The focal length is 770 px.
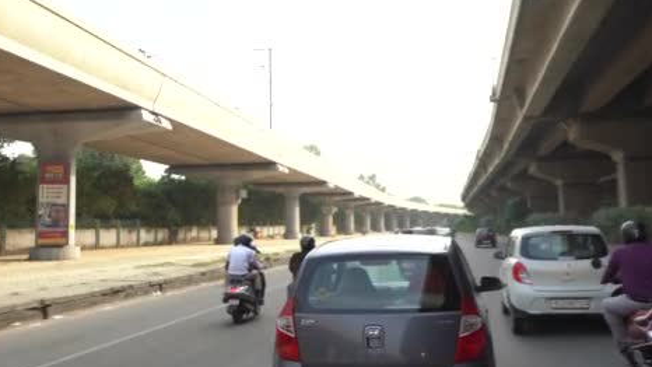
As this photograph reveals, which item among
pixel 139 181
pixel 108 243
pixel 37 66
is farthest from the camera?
pixel 139 181

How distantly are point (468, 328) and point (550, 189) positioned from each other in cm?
7584

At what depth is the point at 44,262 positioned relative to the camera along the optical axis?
3212 cm

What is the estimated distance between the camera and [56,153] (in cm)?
3411

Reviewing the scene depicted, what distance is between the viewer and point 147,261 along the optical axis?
3312 cm

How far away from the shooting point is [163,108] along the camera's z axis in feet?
113

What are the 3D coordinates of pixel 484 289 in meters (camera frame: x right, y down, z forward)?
(1.44, 0.96, 7.00)

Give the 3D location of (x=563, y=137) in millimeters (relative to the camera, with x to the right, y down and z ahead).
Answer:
(12955, -2487, 42083)

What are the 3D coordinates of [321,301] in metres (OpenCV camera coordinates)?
(-0.03, 0.82, 5.37)

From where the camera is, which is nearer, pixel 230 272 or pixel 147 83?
pixel 230 272

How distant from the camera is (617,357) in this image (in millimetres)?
8820

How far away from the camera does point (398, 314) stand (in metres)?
5.09

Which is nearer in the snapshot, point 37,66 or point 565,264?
point 565,264

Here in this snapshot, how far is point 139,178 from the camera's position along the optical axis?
6751cm

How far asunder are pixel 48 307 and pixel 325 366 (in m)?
11.5

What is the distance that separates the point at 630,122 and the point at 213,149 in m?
24.8

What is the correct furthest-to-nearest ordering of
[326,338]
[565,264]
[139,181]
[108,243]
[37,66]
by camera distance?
[139,181]
[108,243]
[37,66]
[565,264]
[326,338]

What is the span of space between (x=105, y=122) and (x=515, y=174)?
151ft

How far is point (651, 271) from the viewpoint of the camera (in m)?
7.17

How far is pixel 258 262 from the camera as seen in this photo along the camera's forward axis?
13674 mm

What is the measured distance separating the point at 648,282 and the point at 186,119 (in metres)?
32.1

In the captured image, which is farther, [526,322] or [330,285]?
[526,322]

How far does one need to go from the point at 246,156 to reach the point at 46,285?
110ft
